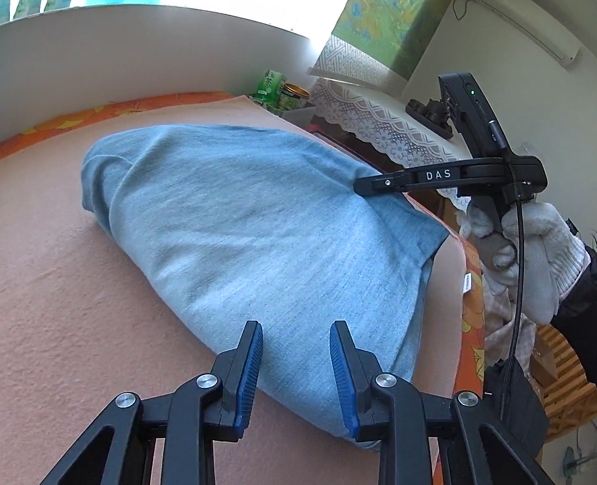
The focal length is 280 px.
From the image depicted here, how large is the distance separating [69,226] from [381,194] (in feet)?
0.915

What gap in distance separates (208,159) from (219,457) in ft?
0.646

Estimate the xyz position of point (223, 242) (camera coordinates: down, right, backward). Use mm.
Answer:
(0, -45, -164)

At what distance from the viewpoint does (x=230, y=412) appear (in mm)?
65

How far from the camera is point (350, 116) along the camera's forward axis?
0.871 m

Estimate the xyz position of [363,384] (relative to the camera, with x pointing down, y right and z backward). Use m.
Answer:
(0.043, 0.020, -0.075)

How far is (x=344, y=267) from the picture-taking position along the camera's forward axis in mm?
179

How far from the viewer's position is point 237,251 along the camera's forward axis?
163 millimetres

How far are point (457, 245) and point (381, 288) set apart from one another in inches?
9.78

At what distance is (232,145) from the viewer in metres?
0.225

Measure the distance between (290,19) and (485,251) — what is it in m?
0.721

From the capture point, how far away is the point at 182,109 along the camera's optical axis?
0.406 metres

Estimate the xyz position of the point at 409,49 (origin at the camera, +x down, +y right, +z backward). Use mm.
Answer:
(-1176, 663, -1281)

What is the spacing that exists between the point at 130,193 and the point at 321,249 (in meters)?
0.134

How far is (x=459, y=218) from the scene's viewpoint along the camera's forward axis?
81.3 centimetres

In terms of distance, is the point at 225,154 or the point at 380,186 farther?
the point at 380,186

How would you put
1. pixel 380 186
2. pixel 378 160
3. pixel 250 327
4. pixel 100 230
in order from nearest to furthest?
pixel 250 327, pixel 100 230, pixel 380 186, pixel 378 160

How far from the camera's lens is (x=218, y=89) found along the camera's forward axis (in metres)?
0.547

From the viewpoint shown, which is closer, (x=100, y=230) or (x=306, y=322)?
(x=306, y=322)

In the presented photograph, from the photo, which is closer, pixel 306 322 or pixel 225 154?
pixel 306 322

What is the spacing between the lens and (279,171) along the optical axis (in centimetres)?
22.2

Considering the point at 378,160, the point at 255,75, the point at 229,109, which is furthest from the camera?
the point at 378,160

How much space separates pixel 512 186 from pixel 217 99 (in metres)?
0.538
